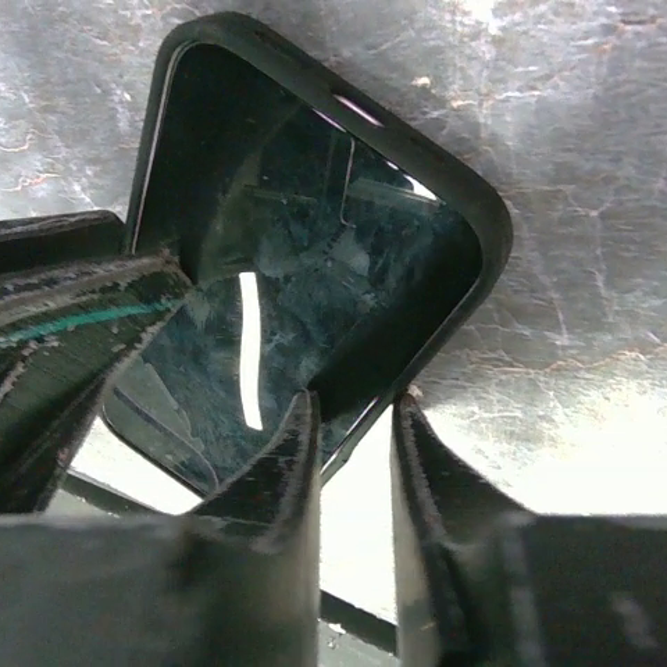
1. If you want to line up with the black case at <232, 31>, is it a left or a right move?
The answer is left.
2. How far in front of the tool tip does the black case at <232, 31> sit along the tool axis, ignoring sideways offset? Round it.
The black case at <232, 31>: 0.03 meters.
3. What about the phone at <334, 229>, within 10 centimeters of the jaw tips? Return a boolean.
true
